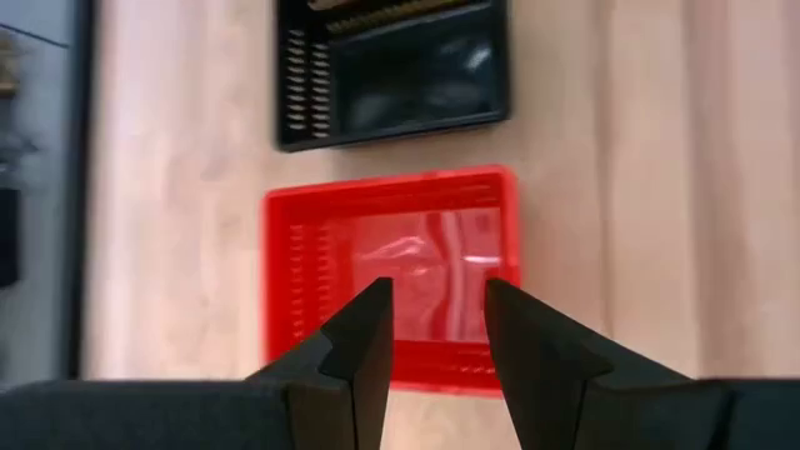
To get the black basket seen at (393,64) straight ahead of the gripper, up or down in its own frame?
up
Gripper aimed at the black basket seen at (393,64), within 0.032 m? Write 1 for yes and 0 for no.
0
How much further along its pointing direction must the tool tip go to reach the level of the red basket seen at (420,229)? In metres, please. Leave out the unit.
0.162
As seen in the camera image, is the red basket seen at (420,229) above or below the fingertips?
above
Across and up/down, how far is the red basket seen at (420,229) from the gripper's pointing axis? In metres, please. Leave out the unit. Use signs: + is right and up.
[0.001, -0.039]
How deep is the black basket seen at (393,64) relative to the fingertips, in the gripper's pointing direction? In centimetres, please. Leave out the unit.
22.2
